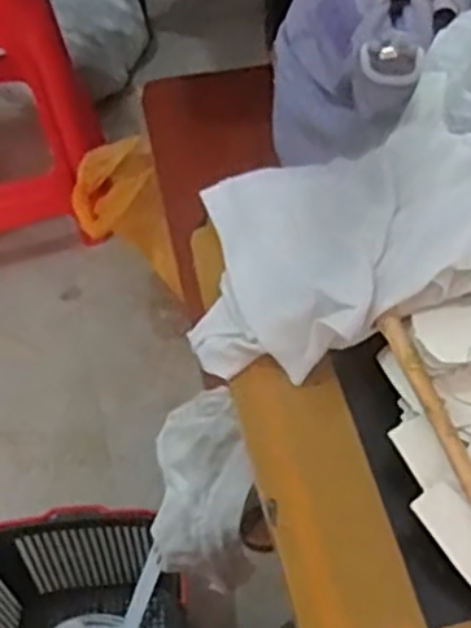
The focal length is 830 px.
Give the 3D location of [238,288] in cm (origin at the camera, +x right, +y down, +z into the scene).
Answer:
(0.2, -1.3, 44.4)

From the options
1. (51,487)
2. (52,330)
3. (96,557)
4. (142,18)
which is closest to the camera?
(96,557)

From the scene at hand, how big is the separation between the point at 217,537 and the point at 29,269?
3.383ft

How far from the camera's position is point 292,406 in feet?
1.349

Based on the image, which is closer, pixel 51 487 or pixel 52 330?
pixel 51 487

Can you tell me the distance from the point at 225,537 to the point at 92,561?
50.1 centimetres

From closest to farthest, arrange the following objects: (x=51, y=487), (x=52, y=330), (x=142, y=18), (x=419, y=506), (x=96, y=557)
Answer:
1. (x=419, y=506)
2. (x=96, y=557)
3. (x=51, y=487)
4. (x=52, y=330)
5. (x=142, y=18)

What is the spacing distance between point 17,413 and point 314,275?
0.962 m

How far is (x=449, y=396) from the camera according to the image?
0.383m

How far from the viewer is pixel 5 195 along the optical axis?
1.497m

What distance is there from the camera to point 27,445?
1276 millimetres

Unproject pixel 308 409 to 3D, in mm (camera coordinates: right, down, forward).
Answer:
(36, 48, 410)

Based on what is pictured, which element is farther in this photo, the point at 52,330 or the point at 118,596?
the point at 52,330

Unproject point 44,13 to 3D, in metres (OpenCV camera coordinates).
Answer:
(-0.290, -0.458, 1.359)

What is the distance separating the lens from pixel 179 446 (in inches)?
24.89

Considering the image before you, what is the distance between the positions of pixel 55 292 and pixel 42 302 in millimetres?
37

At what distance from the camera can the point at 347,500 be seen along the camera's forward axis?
376 millimetres

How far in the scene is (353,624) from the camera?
336 millimetres

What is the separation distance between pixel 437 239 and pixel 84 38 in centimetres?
151.8

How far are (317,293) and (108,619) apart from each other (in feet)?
2.424

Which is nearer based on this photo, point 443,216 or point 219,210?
point 443,216

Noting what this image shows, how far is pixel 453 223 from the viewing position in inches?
15.77

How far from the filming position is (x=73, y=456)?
4.161ft
